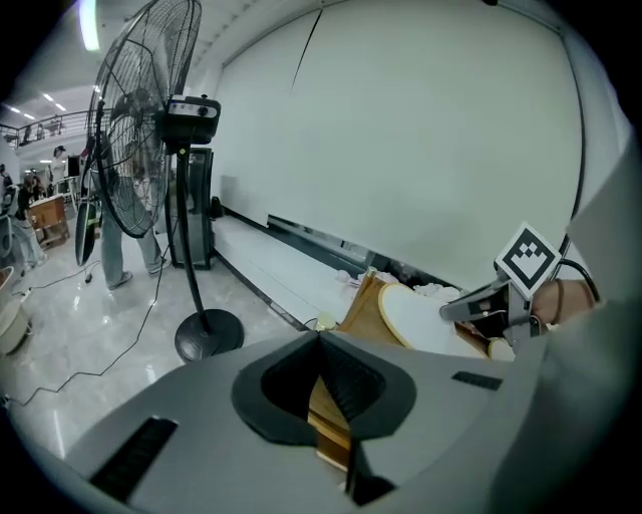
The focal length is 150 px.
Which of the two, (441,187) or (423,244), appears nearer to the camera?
(441,187)

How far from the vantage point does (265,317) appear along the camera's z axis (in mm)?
966

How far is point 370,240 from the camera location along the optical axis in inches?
29.11

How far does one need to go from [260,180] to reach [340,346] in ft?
4.048

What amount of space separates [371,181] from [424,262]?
464 mm

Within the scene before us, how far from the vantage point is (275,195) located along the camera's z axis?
0.989 meters

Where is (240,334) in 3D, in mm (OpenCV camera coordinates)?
(-446, 446, 769)

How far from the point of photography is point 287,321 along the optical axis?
0.975 metres

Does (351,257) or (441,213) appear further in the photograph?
(351,257)

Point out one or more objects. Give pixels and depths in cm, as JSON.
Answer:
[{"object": "wall", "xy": [401, 140], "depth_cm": 51.6}]

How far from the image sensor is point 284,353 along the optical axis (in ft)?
0.237

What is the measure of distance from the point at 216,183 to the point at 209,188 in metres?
0.642

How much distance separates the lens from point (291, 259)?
101.9 centimetres

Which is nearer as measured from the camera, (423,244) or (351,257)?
(423,244)

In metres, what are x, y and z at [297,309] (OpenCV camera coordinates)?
(-0.120, 0.315, 0.890)

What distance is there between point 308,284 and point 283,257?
1.010 ft

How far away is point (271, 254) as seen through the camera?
104.2cm

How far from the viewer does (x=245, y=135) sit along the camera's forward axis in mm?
1017
